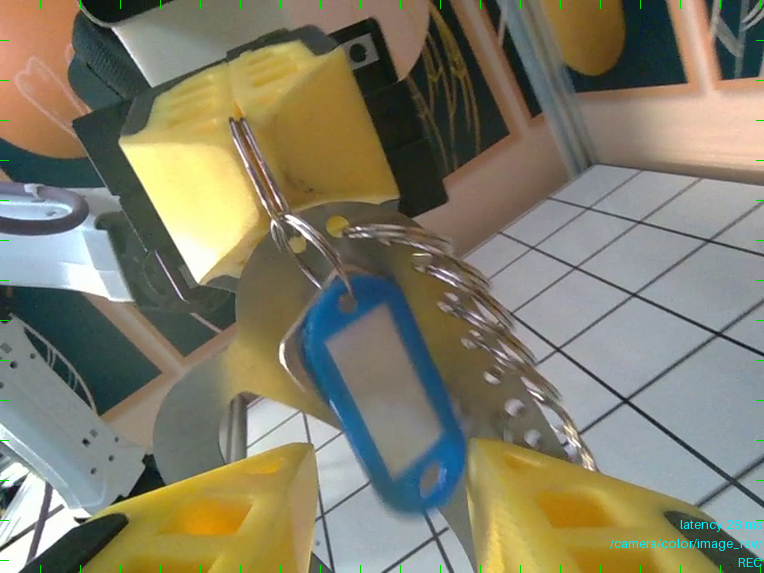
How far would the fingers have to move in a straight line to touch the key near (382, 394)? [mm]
About 16 millimeters
